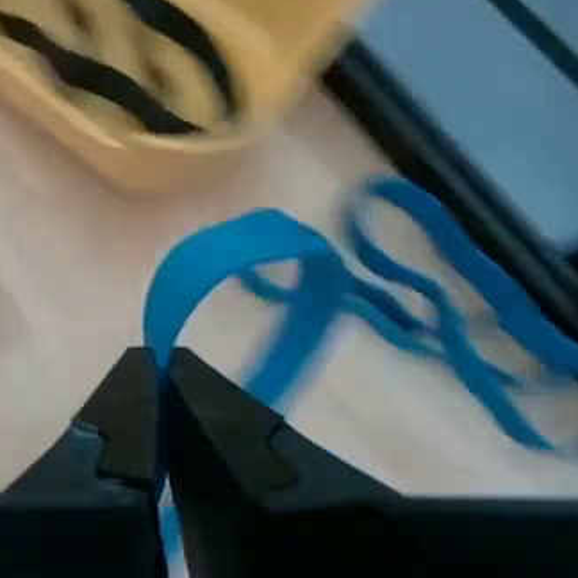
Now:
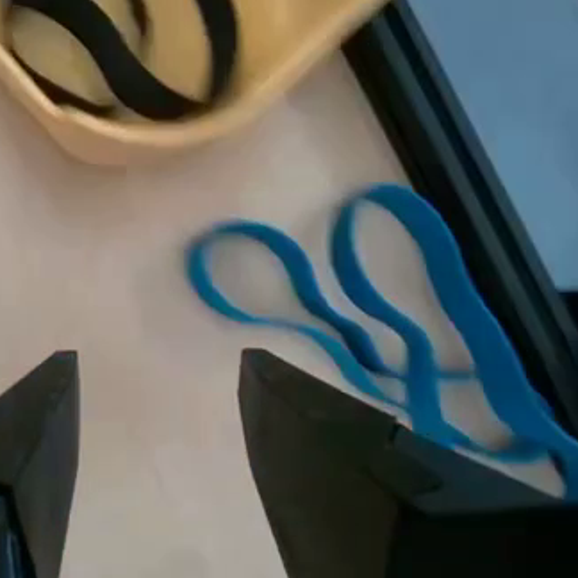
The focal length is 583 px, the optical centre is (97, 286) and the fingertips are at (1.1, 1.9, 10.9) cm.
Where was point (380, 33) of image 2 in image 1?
[352, 70]
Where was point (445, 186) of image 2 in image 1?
[434, 177]
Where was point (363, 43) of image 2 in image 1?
[340, 78]
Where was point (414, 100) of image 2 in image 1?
[392, 114]
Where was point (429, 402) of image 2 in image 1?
[464, 349]
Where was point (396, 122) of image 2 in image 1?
[382, 133]
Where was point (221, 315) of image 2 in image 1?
[260, 297]
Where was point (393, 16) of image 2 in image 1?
[359, 57]
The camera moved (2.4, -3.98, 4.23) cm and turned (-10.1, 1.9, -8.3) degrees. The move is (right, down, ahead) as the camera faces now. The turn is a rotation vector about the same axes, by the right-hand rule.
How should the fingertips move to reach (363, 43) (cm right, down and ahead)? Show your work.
Match in image 1: (340, 78)
Lens distortion: small
With the camera's turn undone = (340, 78) rotated by (10.1, -1.9, 8.3) degrees = (372, -3)
Parallax in y = -3 - 43 = -46 px
Pixels from centre = -3 - 286 = -289 px
Depth = (focal length * move down - pixels from centre * move ahead) / parallax = (583 * (-3.98) - (-289) * 4.23) / (-46) = (-2320.34 - (-1222.47)) / (-46) = -1097.87 / (-46) = 23.9 cm
Right of the camera: about 11.0 cm
Down from the camera: about -10.1 cm
Offset = (right, down, depth) - fingertips = (11.0, -10.1, 23.9) - (1.1, 1.9, 10.9) = (9.9, -12.0, 13.0) cm
Between the fingers? no
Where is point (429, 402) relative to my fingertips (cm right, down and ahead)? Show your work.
Match in image 1: (464, 349)
Lens distortion: small
With the camera's turn undone = (464, 349) rotated by (10.1, -1.9, 8.3) degrees = (429, 295)
Parallax in y = 295 - 402 = -107 px
Pixels from centre = 295 - 286 = 9 px
Depth = (focal length * move down - pixels from centre * move ahead) / parallax = (583 * (-3.98) - 9 * 4.23) / (-107) = (-2320.34 - 38.07) / (-107) = -2358.41 / (-107) = 22.0 cm
Right of the camera = (x - centre x) * depth / focal length = (429 - 97) * 22.0 / 583 = 12.5 cm
Down from the camera = (y - centre y) * depth / focal length = (402 - 286) * 22.0 / 583 = 4.4 cm
Offset = (right, down, depth) - fingertips = (12.5, 4.4, 22.0) - (1.1, 1.9, 10.9) = (11.4, 2.5, 11.1) cm
Between the fingers? no
